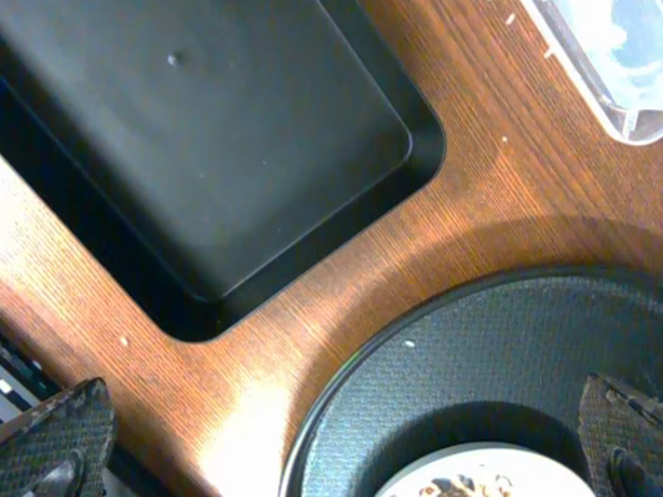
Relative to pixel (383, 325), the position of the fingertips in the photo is lower.
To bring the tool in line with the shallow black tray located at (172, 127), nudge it left.
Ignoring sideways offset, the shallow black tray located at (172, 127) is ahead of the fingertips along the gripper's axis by 0.208 meters.
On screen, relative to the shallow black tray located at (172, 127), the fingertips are lower.
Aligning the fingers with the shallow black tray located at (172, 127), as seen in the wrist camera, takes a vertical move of 0.003 meters up.
